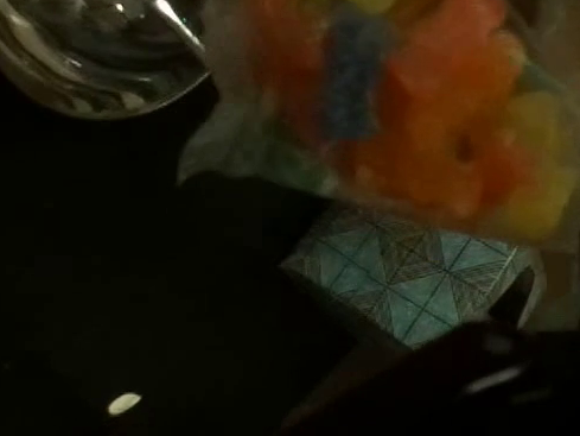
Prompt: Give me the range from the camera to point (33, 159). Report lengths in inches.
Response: 15.6 inches

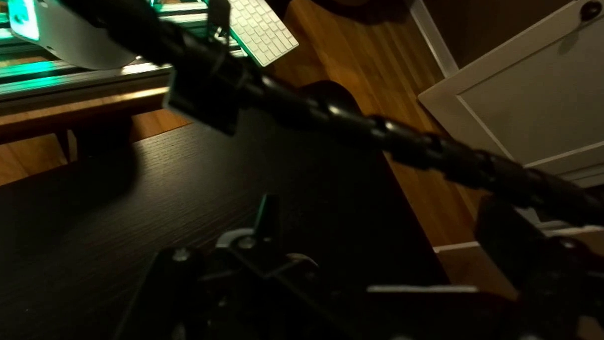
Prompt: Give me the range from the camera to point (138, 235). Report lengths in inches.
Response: 22.5 inches

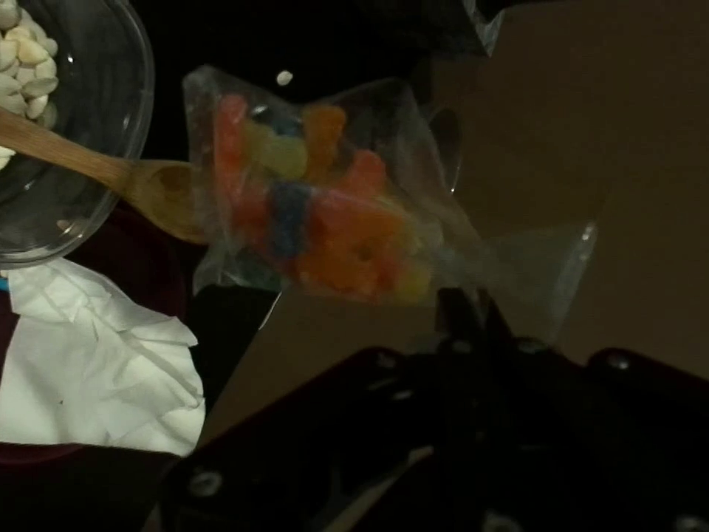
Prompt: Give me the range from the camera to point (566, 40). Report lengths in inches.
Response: 24.1 inches

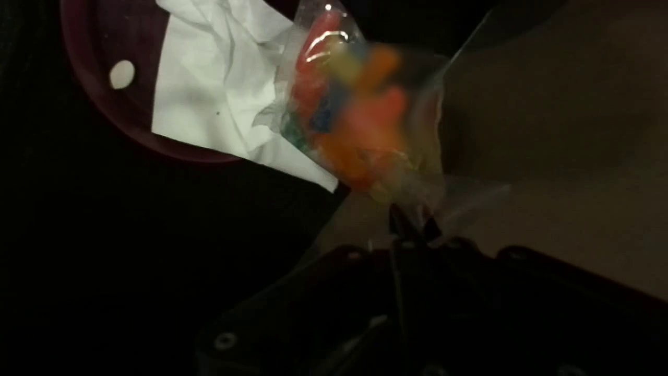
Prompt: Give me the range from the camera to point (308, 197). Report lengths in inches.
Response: 15.9 inches

